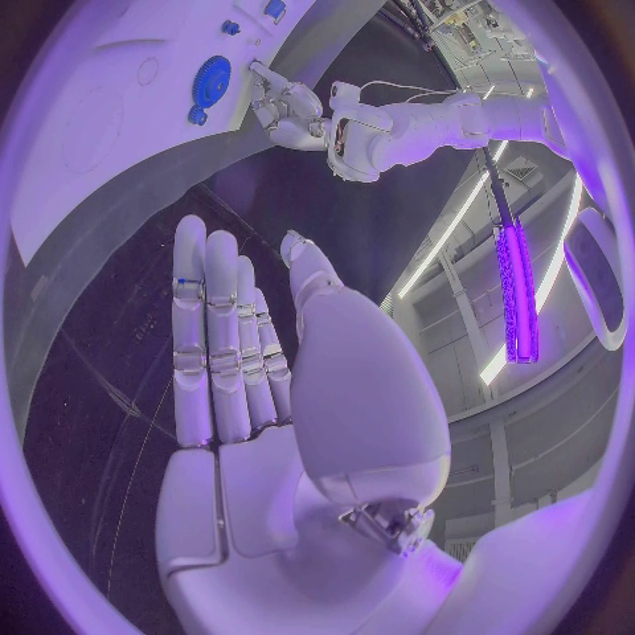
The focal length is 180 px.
The distance from the camera to the point at <435, 331> is 234.9 cm.
Going straight from the point at <435, 331> to the point at <323, 241> covers 227.7 cm.
The distance between the lens and the point at <271, 244> is 101.1 cm.
Relative to the camera, the point at <459, 283> sits at a depth of 201.4 cm.
The point at <323, 241> has a depth from the camera of 109.9 cm.
In the depth comparison of the point at <336, 252> and the point at <274, 152>, the closer one is the point at <274, 152>.
The straight-line distance between the point at <274, 152> and the point at <336, 252> is 62.5 cm.
The picture puts the point at <359, 199> at a depth of 101.4 cm.
